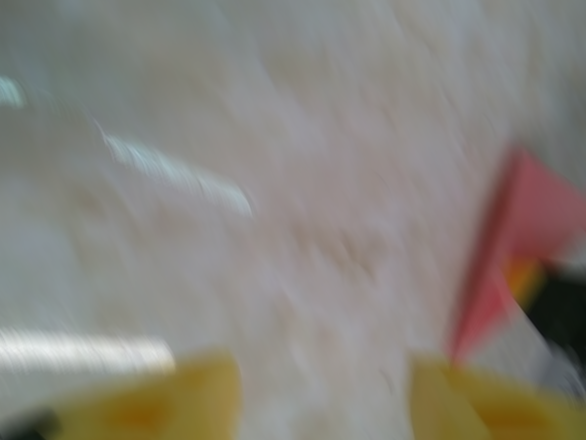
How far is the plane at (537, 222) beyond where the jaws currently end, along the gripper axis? About 25.0 centimeters.
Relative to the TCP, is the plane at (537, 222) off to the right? Yes.
